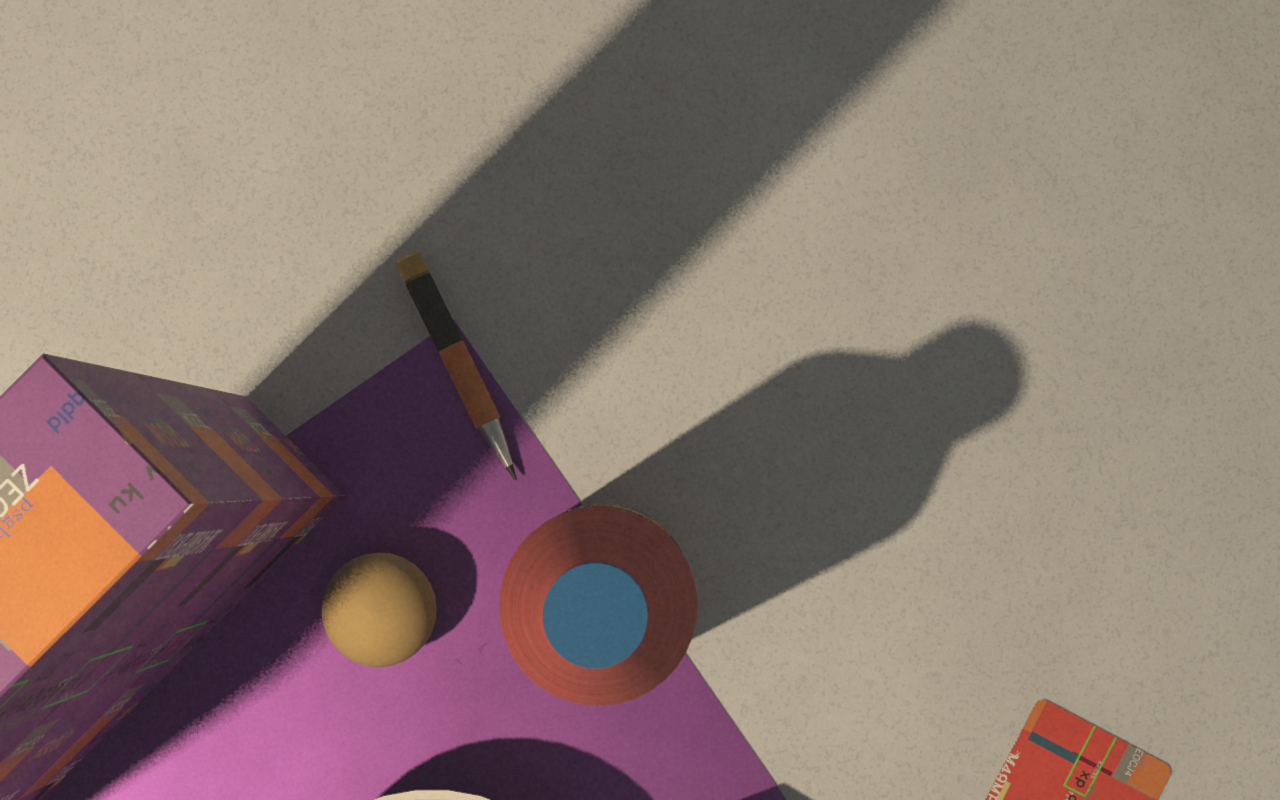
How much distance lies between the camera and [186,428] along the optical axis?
667 mm

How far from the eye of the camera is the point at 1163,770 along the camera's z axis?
0.861 metres

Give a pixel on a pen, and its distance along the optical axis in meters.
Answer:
[454, 354], 0.856 meters

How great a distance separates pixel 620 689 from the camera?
731 mm

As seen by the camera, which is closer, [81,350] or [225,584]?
[225,584]

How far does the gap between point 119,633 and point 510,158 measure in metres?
0.278

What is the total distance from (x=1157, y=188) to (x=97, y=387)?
42.6 cm

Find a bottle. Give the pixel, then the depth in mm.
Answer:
[598,605], 688 mm

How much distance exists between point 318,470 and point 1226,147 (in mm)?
345

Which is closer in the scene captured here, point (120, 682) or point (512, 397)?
point (120, 682)

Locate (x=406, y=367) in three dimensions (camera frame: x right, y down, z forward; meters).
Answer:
(-0.084, -0.012, 0.866)

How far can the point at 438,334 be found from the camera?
33.73 inches

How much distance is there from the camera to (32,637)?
0.568m

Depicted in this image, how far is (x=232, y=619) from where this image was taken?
0.863 meters

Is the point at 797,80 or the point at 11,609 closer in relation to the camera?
the point at 11,609

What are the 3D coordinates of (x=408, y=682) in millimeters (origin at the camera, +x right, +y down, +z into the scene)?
(-83, 101, 862)

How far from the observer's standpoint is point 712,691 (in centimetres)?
86.3

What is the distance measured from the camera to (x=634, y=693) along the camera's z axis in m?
0.737

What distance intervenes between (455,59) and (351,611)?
203mm
